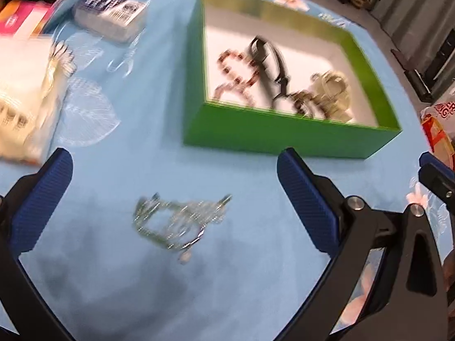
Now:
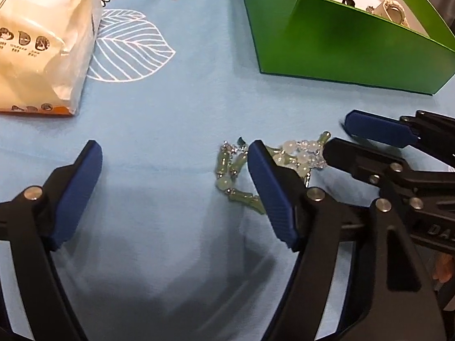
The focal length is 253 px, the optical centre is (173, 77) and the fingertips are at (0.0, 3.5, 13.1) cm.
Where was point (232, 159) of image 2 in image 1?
[146, 208]
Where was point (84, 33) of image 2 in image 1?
[52, 110]
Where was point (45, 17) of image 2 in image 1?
[24, 100]
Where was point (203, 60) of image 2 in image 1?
[139, 132]
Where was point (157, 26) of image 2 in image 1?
[109, 99]
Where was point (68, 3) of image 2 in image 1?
[40, 92]
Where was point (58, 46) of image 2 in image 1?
[33, 124]
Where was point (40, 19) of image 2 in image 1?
[21, 100]
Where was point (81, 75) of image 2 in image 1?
[49, 137]
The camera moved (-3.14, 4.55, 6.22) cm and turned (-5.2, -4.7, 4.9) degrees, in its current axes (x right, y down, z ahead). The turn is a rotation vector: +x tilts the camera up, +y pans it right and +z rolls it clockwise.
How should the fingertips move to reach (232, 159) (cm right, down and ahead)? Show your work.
Match in image 1: (146, 208)
Lens distortion: too large to triangulate
Depth ≈ 13.9 cm
Right of the camera ≈ 3.4 cm
Down from the camera ≈ 4.8 cm
Offset = (right, down, depth) - fingertips = (3.4, 4.8, 13.9) - (0.0, 3.5, 13.1) = (3.4, 1.3, 0.8) cm
Between the fingers? maybe
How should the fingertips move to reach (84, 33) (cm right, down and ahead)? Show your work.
Match in image 1: (52, 110)
Lens distortion: too large to triangulate
Depth ≈ 14.8 cm
Right of the camera ≈ -5.5 cm
Down from the camera ≈ -2.8 cm
Offset = (right, down, depth) - fingertips = (-5.5, -2.8, 14.8) - (0.0, 3.5, 13.1) = (-5.5, -6.3, 1.7) cm
Between the fingers? no
